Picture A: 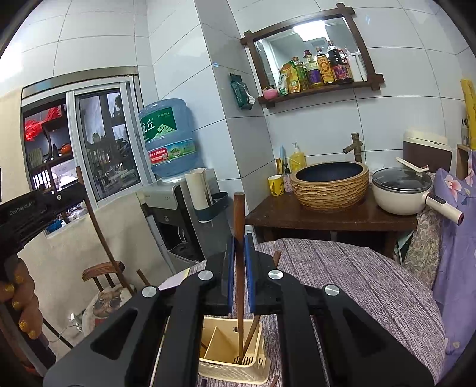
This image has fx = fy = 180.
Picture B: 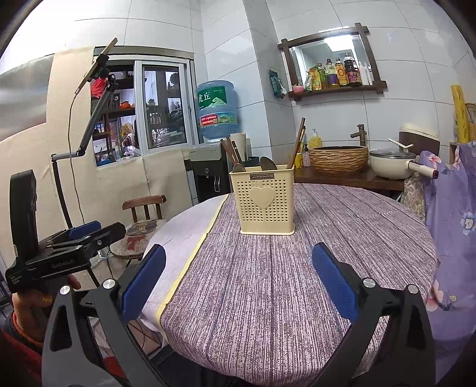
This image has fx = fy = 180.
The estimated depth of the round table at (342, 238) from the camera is 347 millimeters.
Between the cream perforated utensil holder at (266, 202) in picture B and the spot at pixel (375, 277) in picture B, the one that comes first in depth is the spot at pixel (375, 277) in picture B.
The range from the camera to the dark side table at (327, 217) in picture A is 668 millimeters.
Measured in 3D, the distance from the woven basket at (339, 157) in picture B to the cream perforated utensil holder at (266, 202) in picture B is 654 millimeters.
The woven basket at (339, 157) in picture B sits 827 millimeters from the camera.
